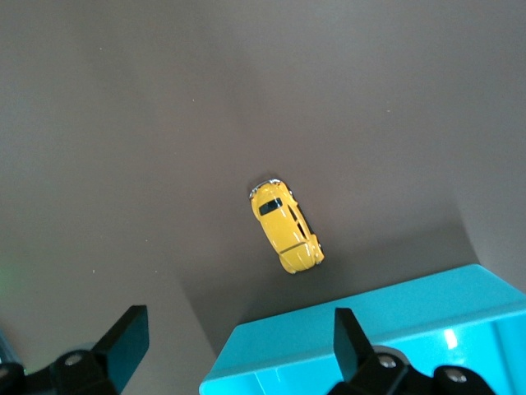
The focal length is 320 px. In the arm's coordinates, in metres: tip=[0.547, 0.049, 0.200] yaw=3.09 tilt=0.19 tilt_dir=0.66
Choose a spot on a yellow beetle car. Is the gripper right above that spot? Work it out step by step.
Yellow beetle car: pixel (276, 210)
Where the gripper would land: (277, 216)
Gap right in the image ≈ 0.000 m
Gap up in the image ≈ 0.006 m
Image right, in the arm's axes = (cos(yaw), sin(yaw)) = (cos(3.09), sin(3.09)) = (-0.999, 0.052)
Image up, in the arm's axes = (-sin(yaw), cos(yaw)) = (-0.052, -0.999)
Move = gap right × image right + gap up × image up = 0.000 × (-0.999, 0.052) + 0.006 × (-0.052, -0.999) = (0.000, -0.006) m
Goal = tip + move = (0.547, 0.049) + (0.000, -0.006) = (0.547, 0.043) m
Distance to move = √(0.000² + (-0.006)²) = 0.006 m
Lined up (within 0.02 m)? 0.006 < 0.02, so yes
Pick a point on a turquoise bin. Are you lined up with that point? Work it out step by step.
Turquoise bin: pixel (461, 317)
Where the gripper would land: (277, 216)
Gap right in the image ≈ 0.164 m
Gap up in the image ≈ -0.065 m
Image right, in the arm's axes = (cos(yaw), sin(yaw)) = (cos(3.09), sin(3.09)) = (-0.999, 0.052)
Image up, in the arm's axes = (-sin(yaw), cos(yaw)) = (-0.052, -0.999)
Move = gap right × image right + gap up × image up = 0.164 × (-0.999, 0.052) + (-0.065) × (-0.052, -0.999) = (-0.160, 0.073) m
Goal = tip + move = (0.547, 0.049) + (-0.160, 0.073) = (0.387, 0.122) m
Distance to move = √((-0.160)² + 0.073²) = 0.176 m
Lined up (within 0.02 m)? 0.176 ≥ 0.02, so no
